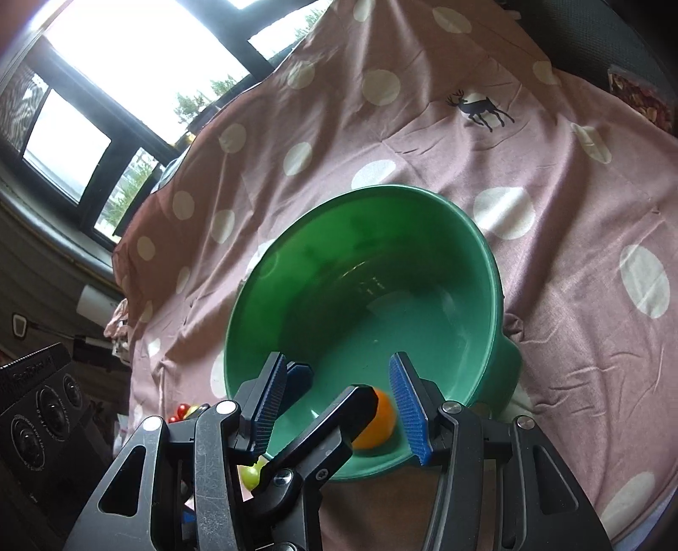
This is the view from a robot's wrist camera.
Input: Compute the depth of the yellow-green fruit at (x=250, y=475) in camera coordinates.
(a) 0.09 m
(b) 0.18 m
Output: b
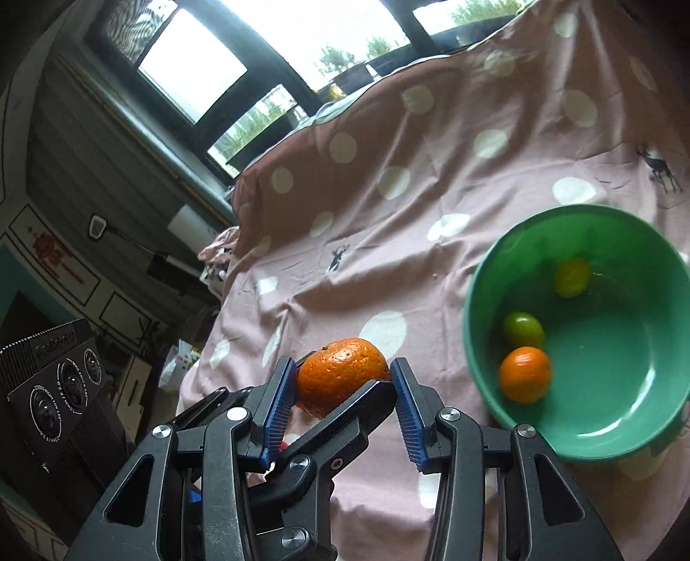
Input: Compute the depth of the green bowl at (x=487, y=268) in camera coordinates.
(a) 0.19 m
(b) 0.38 m
(c) 0.10 m
(d) 0.05 m
Output: a
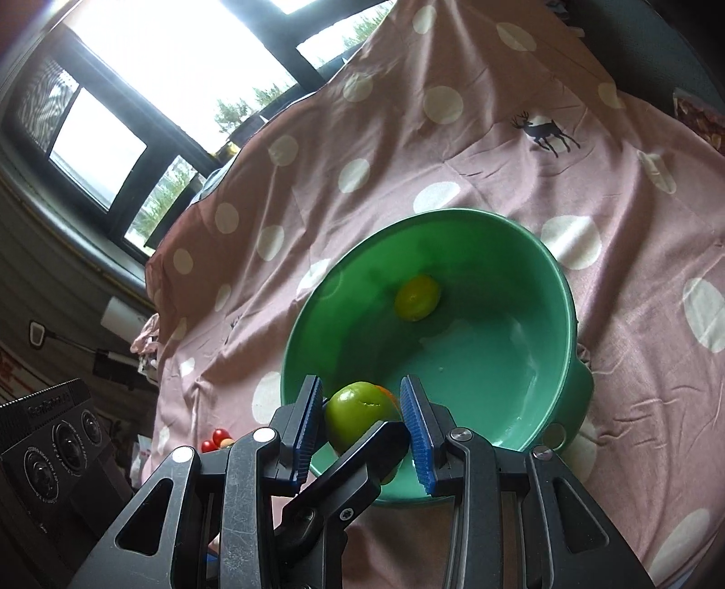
Input: Compute the depth of the yellow-green lemon at (x=417, y=298) in camera coordinates.
(a) 0.14 m
(b) 0.23 m
Output: b
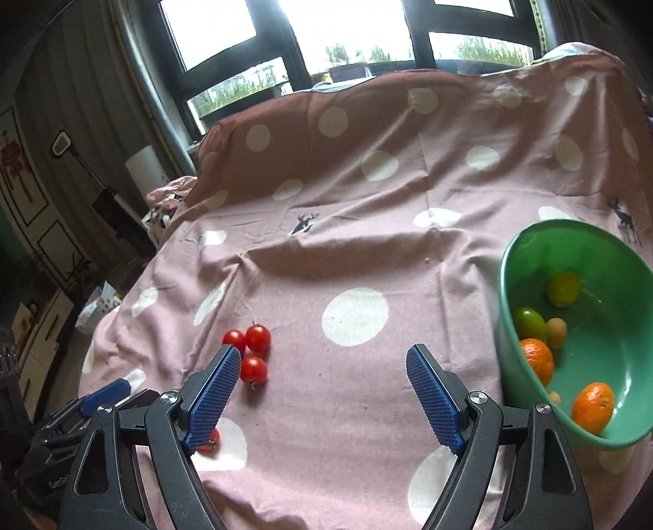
Input: Compute the depth of the point at (x=377, y=87) in camera coordinates.
(a) 0.41 m
(b) 1.02 m
(c) 0.26 m
(d) 0.65 m
Output: a
